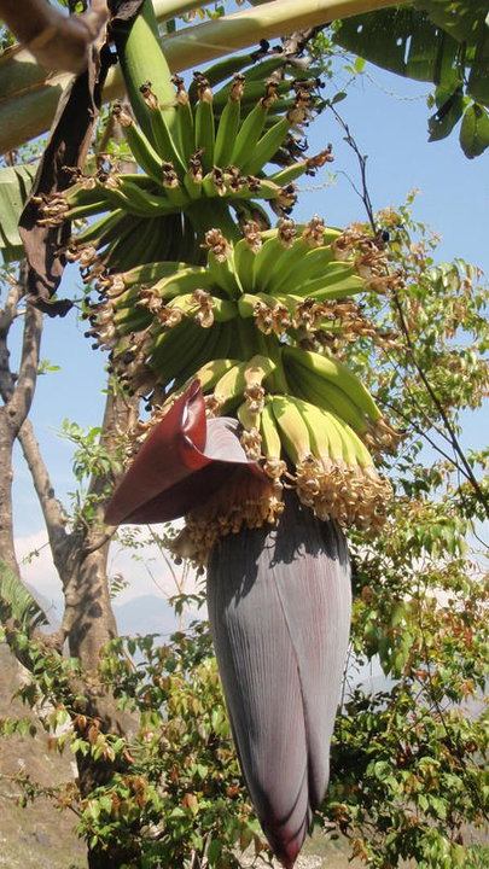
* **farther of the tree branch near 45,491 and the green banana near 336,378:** the tree branch
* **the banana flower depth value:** 0.92 m
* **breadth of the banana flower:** 0.10 m
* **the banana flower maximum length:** 0.34 m
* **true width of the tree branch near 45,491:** 0.05 m
